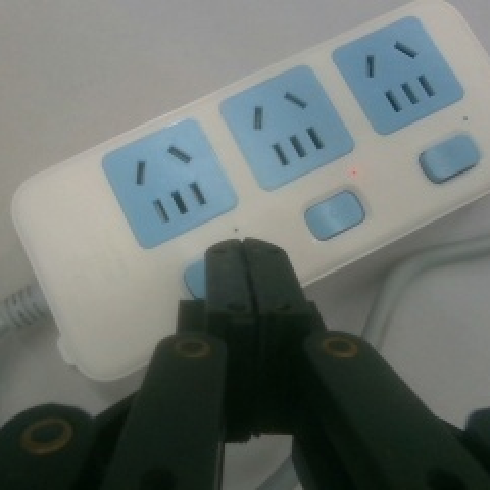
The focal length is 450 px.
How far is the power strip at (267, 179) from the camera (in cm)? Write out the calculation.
True size ≈ 6.9 cm
Edges: (222, 88), (317, 278)
Apparent size = √((317 − 222)² + (278 − 88)²) = 212 px
Depth = focal length × true size ÷ apparent size = 450 × 6.9 ÷ 212 = 14.6 cm
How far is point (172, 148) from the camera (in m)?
0.14
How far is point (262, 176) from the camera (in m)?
0.14
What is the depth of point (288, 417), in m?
0.08
